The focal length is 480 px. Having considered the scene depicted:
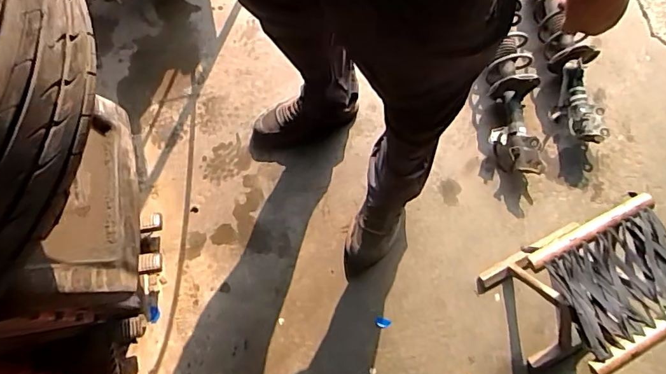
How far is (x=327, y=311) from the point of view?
45.43 inches

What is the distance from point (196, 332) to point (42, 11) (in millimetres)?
875

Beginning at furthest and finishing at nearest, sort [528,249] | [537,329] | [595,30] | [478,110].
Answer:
[478,110], [537,329], [528,249], [595,30]

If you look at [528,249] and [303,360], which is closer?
[528,249]

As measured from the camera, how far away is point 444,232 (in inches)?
46.13

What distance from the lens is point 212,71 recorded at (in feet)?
4.30

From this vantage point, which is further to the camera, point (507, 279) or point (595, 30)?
point (507, 279)

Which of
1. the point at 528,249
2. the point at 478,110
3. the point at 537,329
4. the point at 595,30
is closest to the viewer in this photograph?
the point at 595,30

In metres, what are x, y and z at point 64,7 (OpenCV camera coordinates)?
(-0.265, -0.178, 0.474)

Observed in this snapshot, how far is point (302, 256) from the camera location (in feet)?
3.90

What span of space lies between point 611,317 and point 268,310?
28.69 inches

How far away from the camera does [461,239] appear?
3.806ft

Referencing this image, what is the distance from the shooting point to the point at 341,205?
1.21 metres

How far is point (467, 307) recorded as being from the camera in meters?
1.13

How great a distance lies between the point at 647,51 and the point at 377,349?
3.342 feet

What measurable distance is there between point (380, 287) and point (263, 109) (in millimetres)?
560

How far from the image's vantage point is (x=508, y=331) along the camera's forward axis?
112.6cm

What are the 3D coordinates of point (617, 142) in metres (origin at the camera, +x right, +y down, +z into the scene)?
(0.713, -0.112, 1.155)

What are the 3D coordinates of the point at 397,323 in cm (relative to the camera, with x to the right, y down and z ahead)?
(15.3, 32.2, 113.5)

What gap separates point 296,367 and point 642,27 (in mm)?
1238

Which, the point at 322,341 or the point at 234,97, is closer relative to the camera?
the point at 322,341

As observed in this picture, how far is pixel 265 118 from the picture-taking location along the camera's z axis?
122.4cm

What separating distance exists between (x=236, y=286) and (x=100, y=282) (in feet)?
1.26
